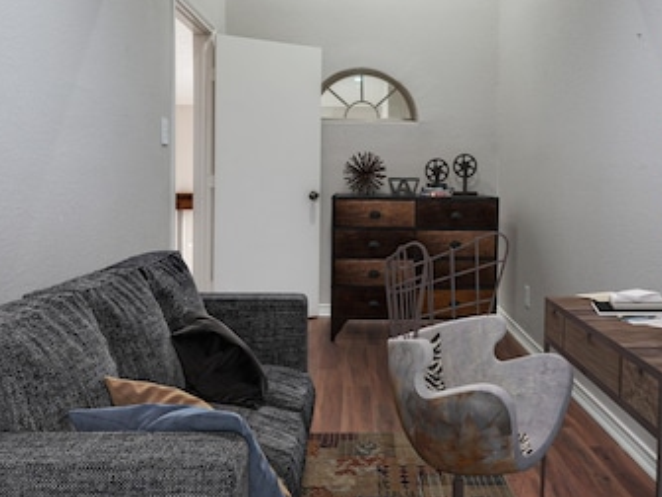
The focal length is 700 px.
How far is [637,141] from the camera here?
274cm

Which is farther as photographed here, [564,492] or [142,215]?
[142,215]

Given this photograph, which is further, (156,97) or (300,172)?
(300,172)

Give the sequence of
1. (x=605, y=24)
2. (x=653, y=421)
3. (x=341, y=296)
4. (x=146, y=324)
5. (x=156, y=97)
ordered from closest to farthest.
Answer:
(x=653, y=421), (x=146, y=324), (x=605, y=24), (x=156, y=97), (x=341, y=296)

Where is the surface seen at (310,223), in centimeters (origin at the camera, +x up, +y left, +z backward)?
(19, 14, -511)

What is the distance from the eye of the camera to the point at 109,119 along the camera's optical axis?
2.99m

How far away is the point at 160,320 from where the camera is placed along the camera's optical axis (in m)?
2.17

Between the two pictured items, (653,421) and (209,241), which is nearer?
(653,421)

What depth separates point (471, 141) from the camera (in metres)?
5.42

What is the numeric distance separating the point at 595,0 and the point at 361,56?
8.05ft

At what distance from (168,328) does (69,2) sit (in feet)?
4.11

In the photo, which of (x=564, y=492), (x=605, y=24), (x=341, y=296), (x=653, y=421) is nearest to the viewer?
(x=653, y=421)

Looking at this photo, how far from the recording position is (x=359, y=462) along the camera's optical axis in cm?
283

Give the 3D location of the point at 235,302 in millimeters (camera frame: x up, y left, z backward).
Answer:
(-198, 358, -2714)

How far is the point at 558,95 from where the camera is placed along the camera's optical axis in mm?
3821

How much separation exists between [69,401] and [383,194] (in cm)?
392

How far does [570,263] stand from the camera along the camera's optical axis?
12.0ft

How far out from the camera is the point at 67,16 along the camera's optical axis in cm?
253

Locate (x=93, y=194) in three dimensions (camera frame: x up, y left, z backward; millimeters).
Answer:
(222, 943, -2851)

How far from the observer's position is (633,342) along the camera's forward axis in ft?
5.76

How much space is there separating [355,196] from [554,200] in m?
1.47

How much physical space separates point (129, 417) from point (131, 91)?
7.12ft

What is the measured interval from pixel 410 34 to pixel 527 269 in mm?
2071
